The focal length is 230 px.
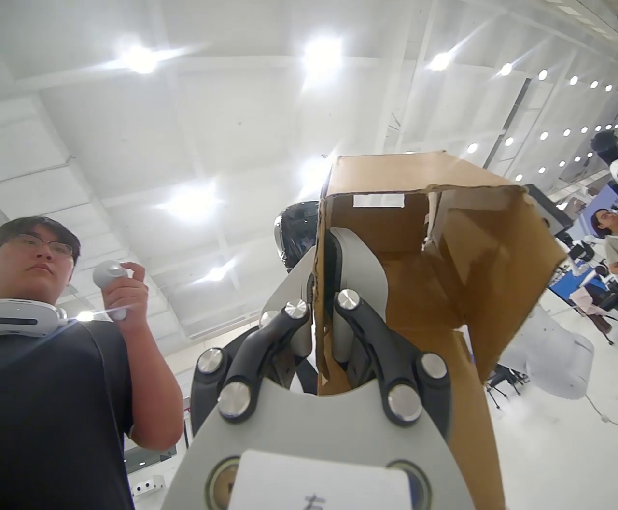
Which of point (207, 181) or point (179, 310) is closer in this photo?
point (207, 181)

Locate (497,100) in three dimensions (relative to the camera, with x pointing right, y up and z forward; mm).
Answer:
(3390, 2715, 4257)

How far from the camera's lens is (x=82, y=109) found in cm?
273.9

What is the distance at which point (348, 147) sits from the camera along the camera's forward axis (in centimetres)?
400.4

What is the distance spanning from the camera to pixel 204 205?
12.551ft

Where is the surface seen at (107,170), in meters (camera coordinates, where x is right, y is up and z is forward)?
(-3.200, 1.080, 3.220)

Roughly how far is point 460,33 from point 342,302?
17.148ft

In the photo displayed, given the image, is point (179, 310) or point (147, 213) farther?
point (179, 310)

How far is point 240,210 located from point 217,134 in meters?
1.245

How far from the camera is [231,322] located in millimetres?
5210

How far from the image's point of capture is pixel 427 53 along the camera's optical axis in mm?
3512

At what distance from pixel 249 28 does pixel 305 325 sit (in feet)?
13.209

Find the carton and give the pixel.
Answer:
[435, 271]

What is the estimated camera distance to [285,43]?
3.014 m

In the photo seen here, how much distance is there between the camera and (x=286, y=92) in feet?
10.928

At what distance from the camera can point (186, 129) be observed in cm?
324.2

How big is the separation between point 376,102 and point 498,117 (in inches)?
107.62
